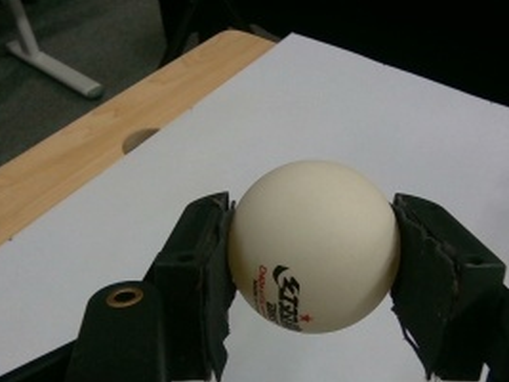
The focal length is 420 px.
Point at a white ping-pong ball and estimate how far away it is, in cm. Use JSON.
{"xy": [315, 285], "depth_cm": 7.9}
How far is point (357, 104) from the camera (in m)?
0.435
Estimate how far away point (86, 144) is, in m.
0.399
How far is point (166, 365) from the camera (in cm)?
6.1
